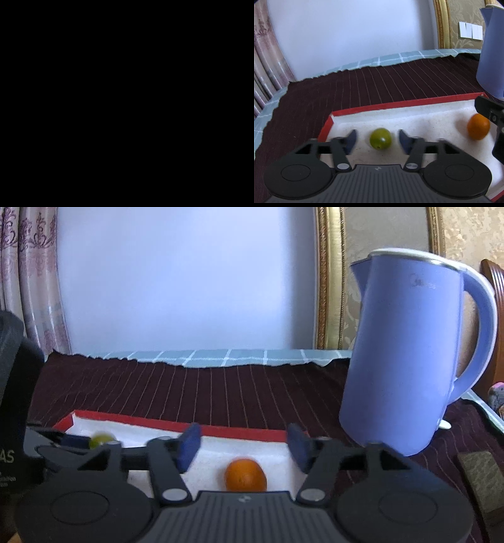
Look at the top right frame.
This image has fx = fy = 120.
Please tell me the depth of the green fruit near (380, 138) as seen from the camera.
16.2 cm

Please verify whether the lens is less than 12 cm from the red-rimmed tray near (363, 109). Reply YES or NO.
NO

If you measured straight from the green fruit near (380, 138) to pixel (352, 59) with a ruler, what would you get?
71.4 cm

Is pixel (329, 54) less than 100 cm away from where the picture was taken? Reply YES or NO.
YES

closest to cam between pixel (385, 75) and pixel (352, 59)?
Pixel (385, 75)

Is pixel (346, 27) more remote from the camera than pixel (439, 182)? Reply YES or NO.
YES

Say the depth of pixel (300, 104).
34.5 cm

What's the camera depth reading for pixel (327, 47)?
70.2 cm

